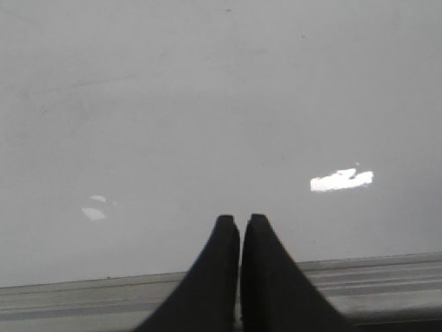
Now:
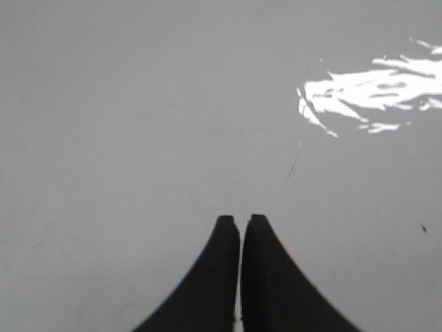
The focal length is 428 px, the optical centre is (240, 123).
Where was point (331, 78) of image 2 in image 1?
out of view
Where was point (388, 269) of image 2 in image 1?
[391, 29]
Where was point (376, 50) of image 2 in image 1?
out of view
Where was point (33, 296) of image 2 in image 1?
out of view
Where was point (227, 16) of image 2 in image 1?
out of view
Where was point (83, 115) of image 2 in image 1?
out of view
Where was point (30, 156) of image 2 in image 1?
out of view
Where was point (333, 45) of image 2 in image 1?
out of view
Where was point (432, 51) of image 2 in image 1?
out of view
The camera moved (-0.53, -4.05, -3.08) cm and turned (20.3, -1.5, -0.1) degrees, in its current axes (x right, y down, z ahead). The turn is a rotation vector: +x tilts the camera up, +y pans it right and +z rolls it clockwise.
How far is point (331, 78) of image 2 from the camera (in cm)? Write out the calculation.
Match in image 1: out of view, so can't triangulate
Depth by eye ≈ 22.0 cm
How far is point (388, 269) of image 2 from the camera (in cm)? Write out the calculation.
Match in image 1: (391, 29)
Lens distortion: small
Without the rotation = (391, 29) rotated by (-20.3, 1.5, 0.1) degrees = (402, 183)
Shift in y = 183 - 269 = -86 px
Pixels from centre = 183 - 123 = 60 px
Depth = (focal length × move down - pixels from centre × move ahead) / shift = (428 × (-4.05) - 60 × (-3.08)) / (-86) = (-1733.4 - (-184.8)) / (-86) = -1548.6 / (-86) = 18.0 cm
